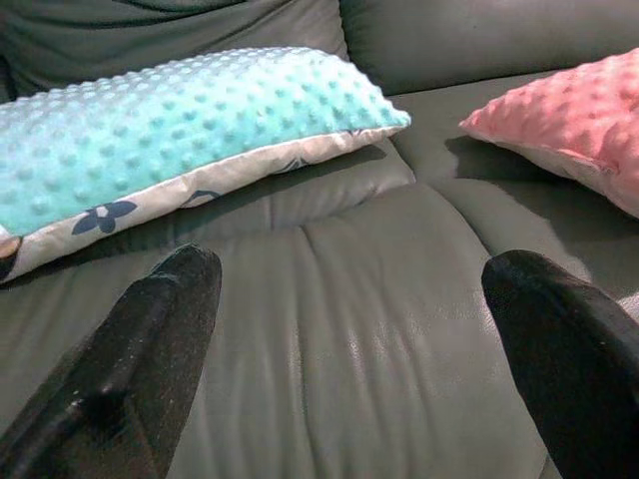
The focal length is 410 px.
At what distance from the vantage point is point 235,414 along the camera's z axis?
0.235 metres

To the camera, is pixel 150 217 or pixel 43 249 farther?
pixel 150 217

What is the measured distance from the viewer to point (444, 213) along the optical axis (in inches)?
13.34

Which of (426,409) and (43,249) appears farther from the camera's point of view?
(43,249)

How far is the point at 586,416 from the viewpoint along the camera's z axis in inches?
2.57

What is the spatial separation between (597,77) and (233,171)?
1.064 ft

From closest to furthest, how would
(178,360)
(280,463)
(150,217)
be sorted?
(178,360), (280,463), (150,217)

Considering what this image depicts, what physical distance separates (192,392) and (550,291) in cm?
7.4

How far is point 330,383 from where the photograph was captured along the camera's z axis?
0.789 feet

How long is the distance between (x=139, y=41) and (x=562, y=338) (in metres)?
0.635

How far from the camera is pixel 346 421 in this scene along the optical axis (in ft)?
0.778

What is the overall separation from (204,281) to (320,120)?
31.8 centimetres

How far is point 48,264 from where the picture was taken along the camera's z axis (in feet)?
1.052

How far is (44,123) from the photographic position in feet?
1.057

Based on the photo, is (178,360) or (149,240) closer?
(178,360)

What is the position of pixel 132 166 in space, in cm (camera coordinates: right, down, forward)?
(-14.6, -5.5, 31.3)

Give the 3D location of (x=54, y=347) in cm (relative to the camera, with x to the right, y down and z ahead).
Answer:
(-17.2, 7.3, 26.0)

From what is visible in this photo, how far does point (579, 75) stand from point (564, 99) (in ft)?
0.104

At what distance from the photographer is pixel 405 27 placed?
63.2 cm

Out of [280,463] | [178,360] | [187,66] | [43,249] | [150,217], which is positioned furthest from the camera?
[187,66]

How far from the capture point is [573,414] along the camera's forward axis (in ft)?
0.224

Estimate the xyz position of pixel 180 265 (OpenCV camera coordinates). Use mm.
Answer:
(-29, 6, 83)

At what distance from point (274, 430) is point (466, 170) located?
315 mm
